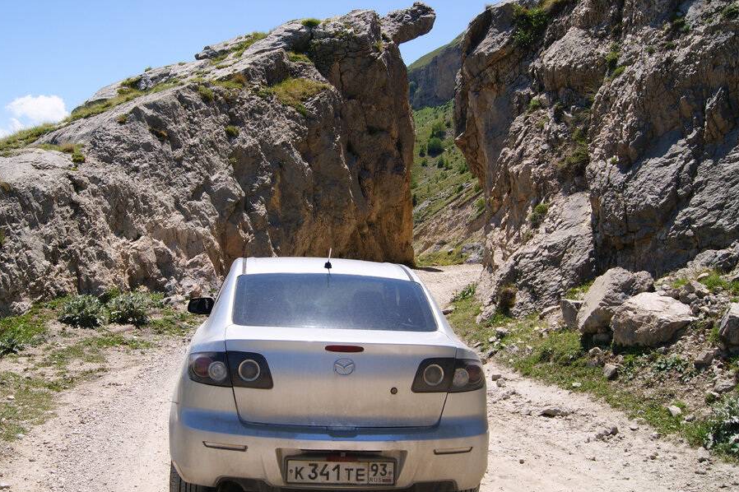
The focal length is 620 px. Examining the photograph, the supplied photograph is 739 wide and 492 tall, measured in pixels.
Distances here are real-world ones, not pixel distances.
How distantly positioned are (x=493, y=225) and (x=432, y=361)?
13.7 metres

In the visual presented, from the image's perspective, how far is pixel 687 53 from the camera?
10.6m

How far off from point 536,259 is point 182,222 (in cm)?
1043

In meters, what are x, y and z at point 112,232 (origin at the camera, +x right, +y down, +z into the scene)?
(-6.47, -0.34, 15.33)

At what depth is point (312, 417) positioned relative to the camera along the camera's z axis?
3.59 meters

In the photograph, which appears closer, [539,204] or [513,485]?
[513,485]

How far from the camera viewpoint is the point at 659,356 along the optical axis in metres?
7.19

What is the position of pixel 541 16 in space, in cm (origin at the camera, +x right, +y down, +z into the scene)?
(442, -592, 1597)

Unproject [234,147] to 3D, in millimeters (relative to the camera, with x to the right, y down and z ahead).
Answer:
(-4811, -3494, 21712)

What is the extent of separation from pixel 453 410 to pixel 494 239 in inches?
509

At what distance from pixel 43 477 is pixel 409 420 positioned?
3079mm

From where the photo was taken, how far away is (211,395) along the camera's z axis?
3578 millimetres

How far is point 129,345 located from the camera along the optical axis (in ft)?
35.5

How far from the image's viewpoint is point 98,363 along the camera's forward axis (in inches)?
372

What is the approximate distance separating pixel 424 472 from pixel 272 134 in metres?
21.1

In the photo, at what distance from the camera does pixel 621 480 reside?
16.9ft

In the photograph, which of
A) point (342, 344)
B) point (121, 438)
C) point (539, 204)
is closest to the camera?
point (342, 344)

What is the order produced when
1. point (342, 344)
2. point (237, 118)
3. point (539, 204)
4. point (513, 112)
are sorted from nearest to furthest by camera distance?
point (342, 344) < point (539, 204) < point (513, 112) < point (237, 118)

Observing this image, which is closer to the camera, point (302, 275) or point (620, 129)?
point (302, 275)

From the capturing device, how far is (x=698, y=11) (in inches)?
426

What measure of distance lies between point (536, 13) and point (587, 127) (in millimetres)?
4336

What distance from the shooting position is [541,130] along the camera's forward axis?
1467 centimetres

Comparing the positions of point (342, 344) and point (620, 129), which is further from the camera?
point (620, 129)
